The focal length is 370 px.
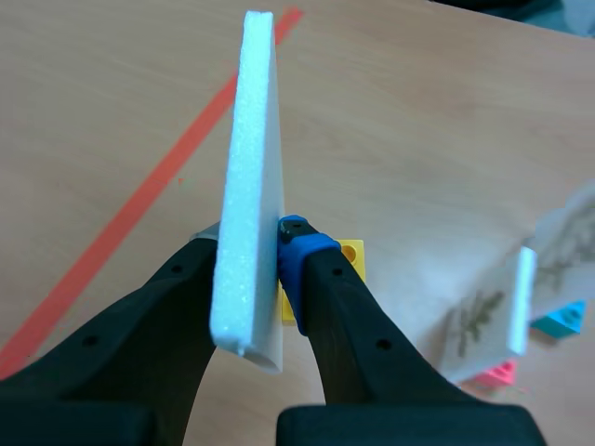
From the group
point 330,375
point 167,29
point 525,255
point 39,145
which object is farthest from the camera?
point 167,29

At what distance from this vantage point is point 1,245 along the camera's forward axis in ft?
0.91

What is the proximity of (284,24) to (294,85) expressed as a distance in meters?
0.11

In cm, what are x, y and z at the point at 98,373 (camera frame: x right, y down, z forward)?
(-3.2, 2.4, 5.6)

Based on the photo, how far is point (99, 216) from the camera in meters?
0.29

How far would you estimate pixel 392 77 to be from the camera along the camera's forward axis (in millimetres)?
390

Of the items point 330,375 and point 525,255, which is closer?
point 330,375

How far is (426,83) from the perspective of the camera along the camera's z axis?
1.268 feet

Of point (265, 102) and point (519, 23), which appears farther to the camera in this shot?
point (519, 23)

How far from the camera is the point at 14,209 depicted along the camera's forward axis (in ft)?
0.96

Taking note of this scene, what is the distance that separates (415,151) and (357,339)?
0.986 ft

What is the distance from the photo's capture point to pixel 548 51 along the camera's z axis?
1.379ft

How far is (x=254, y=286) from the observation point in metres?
0.07

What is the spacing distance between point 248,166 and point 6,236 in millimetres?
302

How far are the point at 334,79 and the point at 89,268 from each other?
0.29m

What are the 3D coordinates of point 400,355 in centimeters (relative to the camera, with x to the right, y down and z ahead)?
(1.7, 2.3, 6.2)

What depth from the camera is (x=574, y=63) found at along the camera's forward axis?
0.41m

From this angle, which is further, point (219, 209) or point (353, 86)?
point (353, 86)

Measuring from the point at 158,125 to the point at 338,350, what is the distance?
1.083 ft

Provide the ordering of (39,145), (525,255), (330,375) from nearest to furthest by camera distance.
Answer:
(330,375) → (525,255) → (39,145)

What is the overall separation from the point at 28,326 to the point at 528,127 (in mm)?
458

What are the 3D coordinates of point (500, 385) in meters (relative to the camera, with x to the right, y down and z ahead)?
(0.124, 0.103, 0.225)

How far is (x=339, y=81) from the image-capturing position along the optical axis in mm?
384
